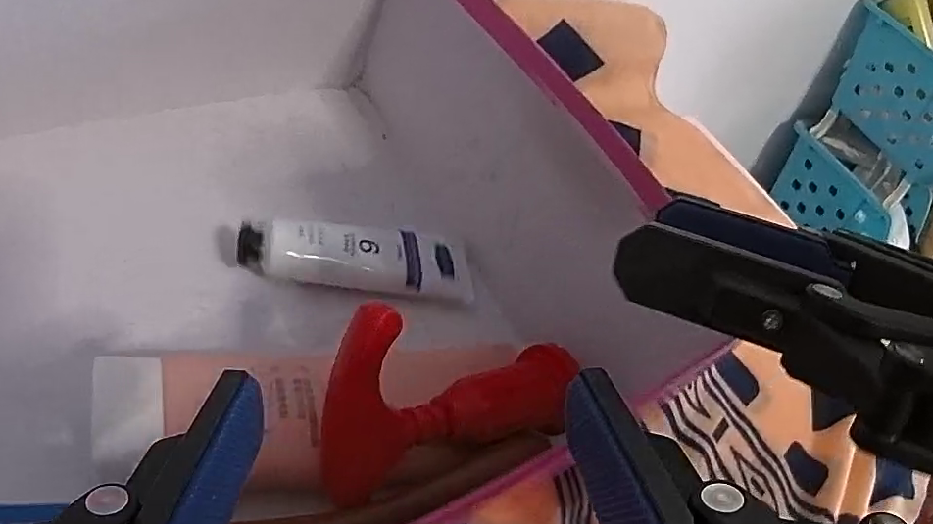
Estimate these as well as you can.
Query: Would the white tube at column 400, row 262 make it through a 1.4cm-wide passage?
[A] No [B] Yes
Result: A
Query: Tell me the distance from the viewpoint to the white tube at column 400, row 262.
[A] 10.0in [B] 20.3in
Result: A
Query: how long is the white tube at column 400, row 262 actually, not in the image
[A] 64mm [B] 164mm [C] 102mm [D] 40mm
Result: C
